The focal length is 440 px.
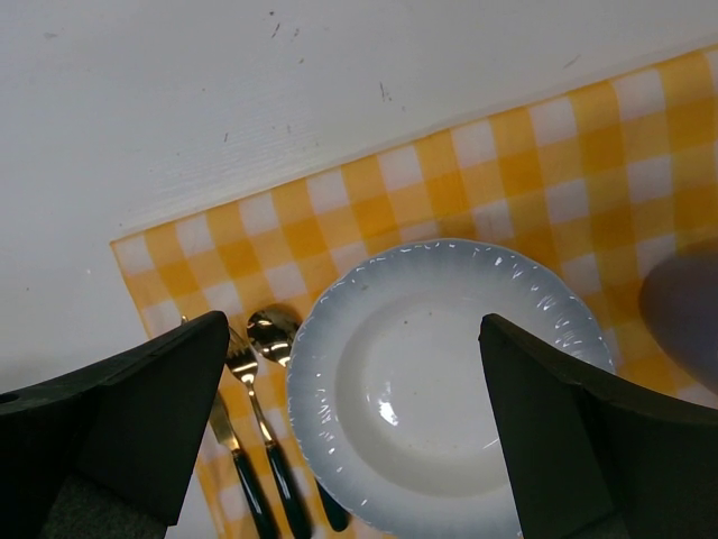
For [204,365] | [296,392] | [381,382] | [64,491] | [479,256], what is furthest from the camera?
[381,382]

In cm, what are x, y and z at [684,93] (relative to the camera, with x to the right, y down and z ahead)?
(18.5, -10.1, 25.5)

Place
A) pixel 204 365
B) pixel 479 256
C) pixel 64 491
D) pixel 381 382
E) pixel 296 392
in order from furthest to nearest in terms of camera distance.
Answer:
pixel 381 382
pixel 296 392
pixel 479 256
pixel 204 365
pixel 64 491

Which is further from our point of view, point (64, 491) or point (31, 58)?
point (31, 58)

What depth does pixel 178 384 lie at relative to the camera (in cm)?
11.5

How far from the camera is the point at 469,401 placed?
1.011ft

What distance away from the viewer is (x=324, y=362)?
29.1 cm

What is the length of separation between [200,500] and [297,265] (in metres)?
0.217

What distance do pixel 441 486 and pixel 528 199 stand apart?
0.203m

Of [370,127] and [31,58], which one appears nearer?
[370,127]

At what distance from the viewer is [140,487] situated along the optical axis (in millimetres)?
97

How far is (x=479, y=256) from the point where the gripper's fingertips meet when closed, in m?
0.138

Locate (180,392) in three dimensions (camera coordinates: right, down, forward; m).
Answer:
(-0.050, 0.033, 0.116)

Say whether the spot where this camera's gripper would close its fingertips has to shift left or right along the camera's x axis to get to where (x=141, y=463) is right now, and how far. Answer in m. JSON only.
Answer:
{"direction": "left", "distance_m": 0.045}

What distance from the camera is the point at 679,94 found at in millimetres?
255

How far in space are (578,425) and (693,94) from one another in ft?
0.876

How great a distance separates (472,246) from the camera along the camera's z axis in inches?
10.35

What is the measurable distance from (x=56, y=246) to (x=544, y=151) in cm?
36.4

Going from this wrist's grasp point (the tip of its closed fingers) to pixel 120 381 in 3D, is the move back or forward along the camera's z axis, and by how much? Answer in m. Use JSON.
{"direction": "back", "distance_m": 0.059}

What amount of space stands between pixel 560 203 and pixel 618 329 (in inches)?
3.78

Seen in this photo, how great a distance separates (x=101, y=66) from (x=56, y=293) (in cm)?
17.7

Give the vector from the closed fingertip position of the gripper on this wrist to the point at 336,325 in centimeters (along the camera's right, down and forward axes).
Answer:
(-1.6, 1.9, 13.6)

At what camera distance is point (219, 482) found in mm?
345

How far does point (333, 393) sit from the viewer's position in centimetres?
29.8

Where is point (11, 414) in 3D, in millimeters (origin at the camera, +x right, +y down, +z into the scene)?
(-53, 22, 65)

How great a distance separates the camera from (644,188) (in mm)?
271

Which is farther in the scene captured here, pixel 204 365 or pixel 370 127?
pixel 370 127
